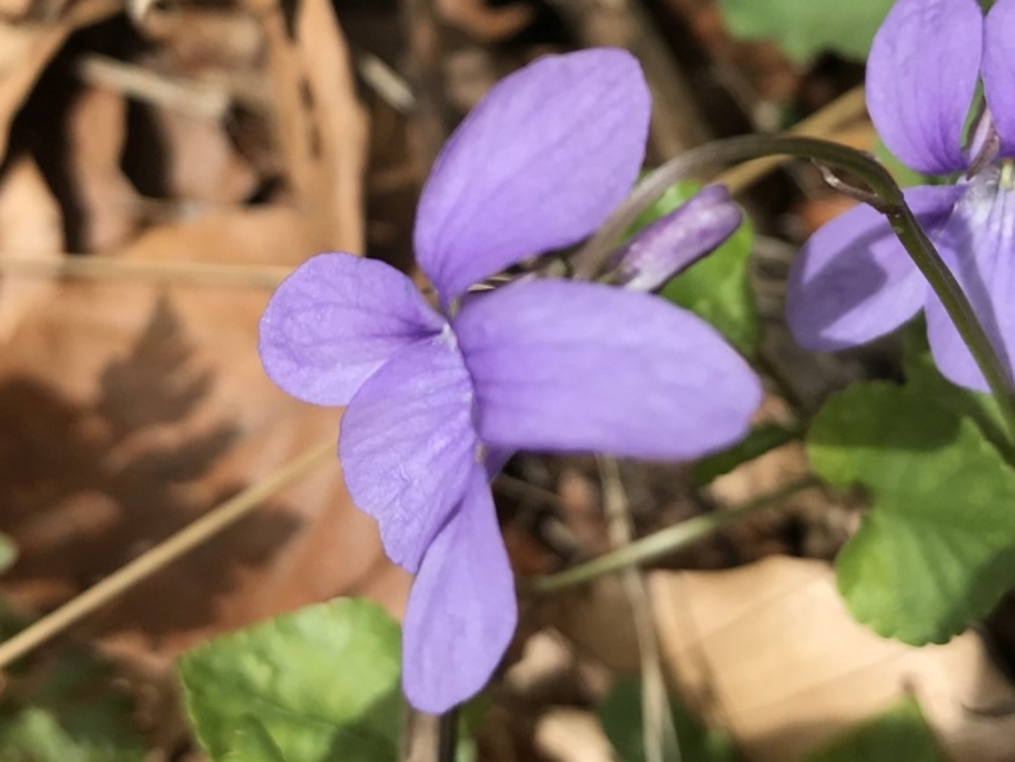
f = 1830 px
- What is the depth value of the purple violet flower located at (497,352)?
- approximately 5.6 centimeters
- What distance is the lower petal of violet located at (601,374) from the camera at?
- approximately 5.2 centimeters
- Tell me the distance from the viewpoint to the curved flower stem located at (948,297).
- approximately 6.6 centimeters
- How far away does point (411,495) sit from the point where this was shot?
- approximately 6.1 centimeters
